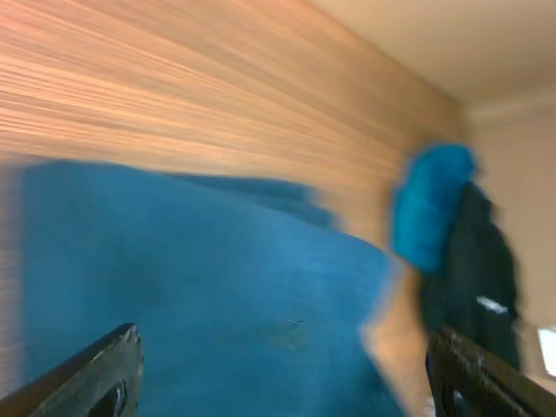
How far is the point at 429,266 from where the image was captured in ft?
1.50

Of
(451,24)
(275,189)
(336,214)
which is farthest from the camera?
(451,24)

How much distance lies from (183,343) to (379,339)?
0.23 metres

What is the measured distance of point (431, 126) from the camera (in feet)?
1.84

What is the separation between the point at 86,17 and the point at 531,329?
0.81m

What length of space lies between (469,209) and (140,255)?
492mm

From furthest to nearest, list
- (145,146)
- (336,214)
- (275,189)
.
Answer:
(336,214), (275,189), (145,146)

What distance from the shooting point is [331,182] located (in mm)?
354

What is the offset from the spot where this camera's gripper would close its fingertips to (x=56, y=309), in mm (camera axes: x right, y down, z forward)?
(-106, 14, 82)

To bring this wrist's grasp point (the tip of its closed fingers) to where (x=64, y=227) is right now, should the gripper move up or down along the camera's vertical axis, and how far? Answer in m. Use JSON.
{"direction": "up", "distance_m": 0.025}

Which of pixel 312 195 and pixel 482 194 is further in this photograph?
pixel 482 194

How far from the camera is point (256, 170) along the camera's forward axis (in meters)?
0.28

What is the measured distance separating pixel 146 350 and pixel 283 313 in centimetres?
10.3

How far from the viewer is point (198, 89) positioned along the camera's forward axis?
25.6 cm

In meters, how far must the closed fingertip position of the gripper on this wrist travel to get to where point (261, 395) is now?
0.18

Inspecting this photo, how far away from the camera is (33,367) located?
16.9 centimetres

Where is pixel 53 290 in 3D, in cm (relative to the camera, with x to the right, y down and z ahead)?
(-10.5, 3.8, 17.8)

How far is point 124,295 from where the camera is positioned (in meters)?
0.20

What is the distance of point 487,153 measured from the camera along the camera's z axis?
733mm

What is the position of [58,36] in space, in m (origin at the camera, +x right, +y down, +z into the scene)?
(-0.113, -0.089, 0.195)

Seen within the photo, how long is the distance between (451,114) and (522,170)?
7.66 inches

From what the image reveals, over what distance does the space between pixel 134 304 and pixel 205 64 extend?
0.542 feet

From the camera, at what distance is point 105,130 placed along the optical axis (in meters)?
0.21

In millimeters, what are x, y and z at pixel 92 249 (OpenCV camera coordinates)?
(-94, 21, 192)

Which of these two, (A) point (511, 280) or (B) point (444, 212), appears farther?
(A) point (511, 280)

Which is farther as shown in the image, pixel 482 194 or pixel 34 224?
pixel 482 194

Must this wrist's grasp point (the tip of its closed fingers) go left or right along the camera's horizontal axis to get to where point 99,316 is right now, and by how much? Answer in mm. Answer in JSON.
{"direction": "left", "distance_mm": 91}
